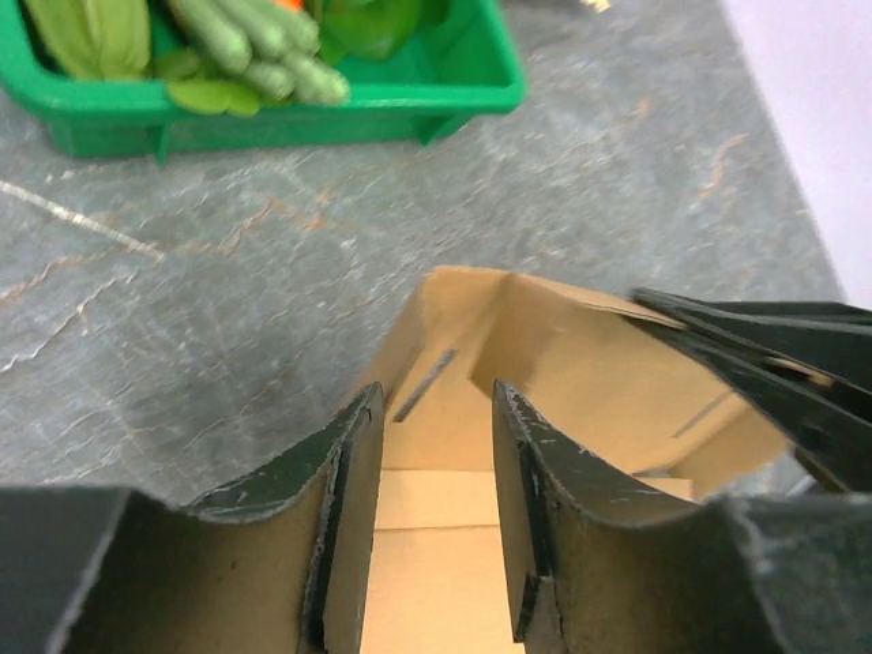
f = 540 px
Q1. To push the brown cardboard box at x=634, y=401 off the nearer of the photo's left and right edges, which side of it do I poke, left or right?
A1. left

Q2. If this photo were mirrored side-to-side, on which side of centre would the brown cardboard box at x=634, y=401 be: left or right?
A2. left

